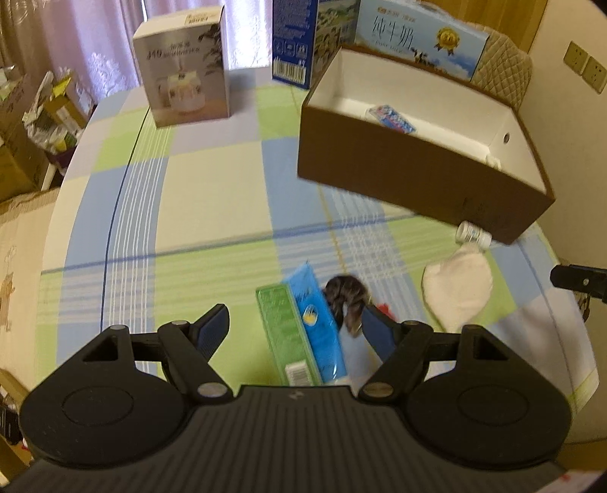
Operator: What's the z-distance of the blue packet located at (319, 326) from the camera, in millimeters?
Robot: 258 millimeters
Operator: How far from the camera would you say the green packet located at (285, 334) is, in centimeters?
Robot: 21.9 centimeters
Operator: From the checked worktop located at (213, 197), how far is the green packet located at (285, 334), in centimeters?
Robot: 21.6 centimeters
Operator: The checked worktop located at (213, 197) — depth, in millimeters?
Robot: 358 millimeters
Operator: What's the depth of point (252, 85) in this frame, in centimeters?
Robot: 51.1 centimeters
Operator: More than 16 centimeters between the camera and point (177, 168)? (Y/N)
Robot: Y
